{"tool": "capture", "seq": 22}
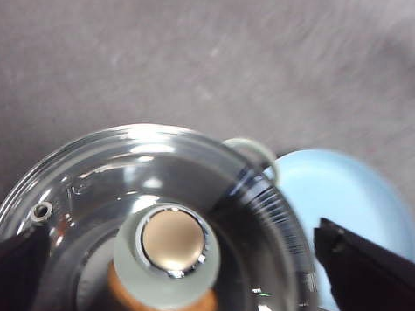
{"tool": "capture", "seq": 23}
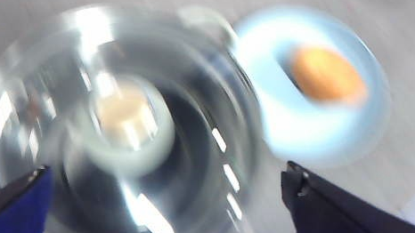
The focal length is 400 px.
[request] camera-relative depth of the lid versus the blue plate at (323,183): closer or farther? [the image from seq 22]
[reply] closer
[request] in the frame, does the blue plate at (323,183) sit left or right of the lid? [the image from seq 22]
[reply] right
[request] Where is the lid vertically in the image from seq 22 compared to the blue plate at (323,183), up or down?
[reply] down
